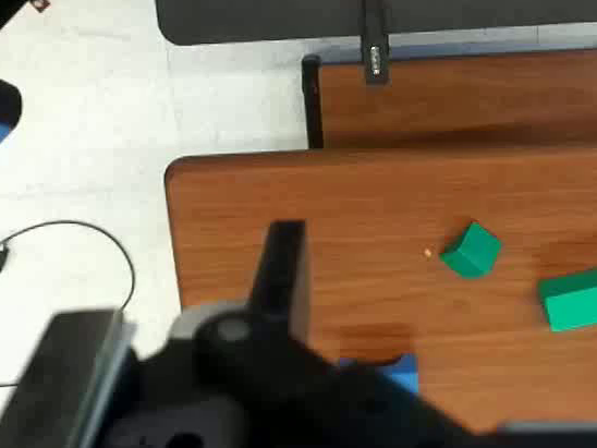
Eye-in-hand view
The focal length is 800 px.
> Looking at this photo, what's the depth of the surface at (131,45)? Measure in metres. Format: JSON
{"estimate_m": 1.41}
> the surface at (550,436) further than 0.22m from cam
Format: JSON
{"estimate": false}
> Depth difference? the surface at (543,37) vs. the surface at (207,443). Measure in metres. Format: JSON
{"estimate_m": 1.16}
